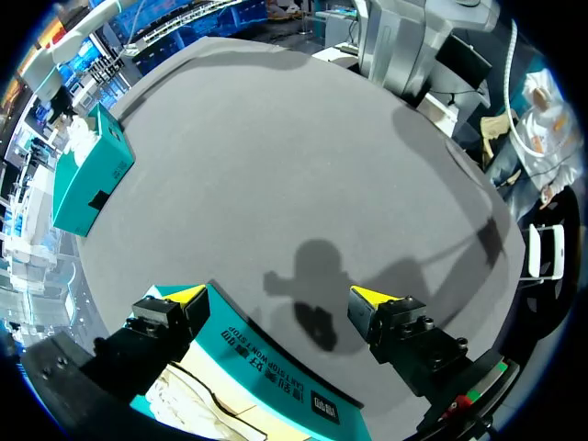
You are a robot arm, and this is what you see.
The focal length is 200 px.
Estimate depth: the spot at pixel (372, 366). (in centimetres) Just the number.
23.8
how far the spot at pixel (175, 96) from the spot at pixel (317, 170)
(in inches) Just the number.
20.8
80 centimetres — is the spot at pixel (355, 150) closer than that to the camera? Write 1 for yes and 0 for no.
1
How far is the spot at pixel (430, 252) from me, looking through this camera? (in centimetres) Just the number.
28.1
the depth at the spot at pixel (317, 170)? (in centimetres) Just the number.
33.7
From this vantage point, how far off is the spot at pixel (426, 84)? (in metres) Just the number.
0.635
